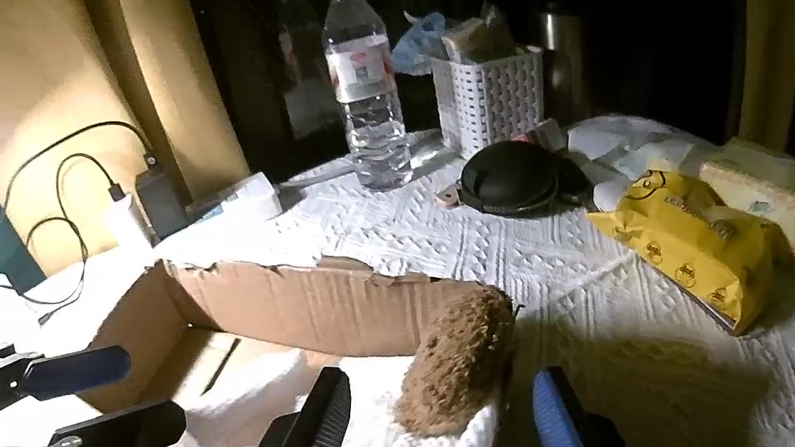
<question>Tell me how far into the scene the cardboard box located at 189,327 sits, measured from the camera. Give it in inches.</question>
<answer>12.2 inches</answer>
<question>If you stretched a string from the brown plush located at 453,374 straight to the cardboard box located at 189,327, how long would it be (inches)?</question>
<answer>10.0 inches</answer>
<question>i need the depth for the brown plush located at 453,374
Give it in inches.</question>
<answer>6.5 inches</answer>
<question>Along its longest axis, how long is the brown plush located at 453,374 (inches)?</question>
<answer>2.8 inches</answer>
